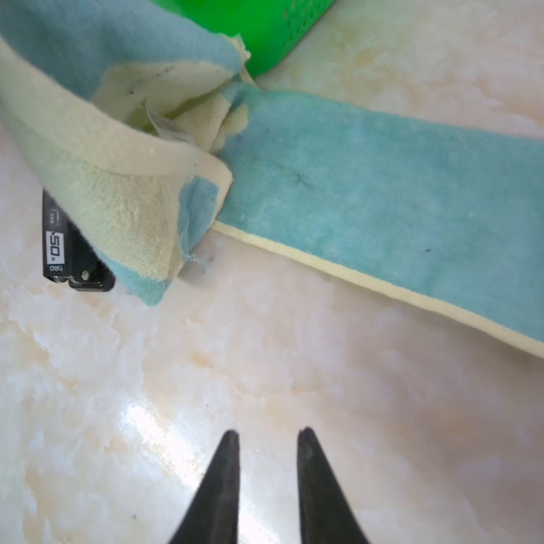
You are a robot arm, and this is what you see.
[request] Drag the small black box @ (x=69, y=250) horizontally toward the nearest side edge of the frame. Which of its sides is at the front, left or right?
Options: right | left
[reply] left
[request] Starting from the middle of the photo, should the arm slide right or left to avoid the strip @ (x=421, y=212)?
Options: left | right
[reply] left
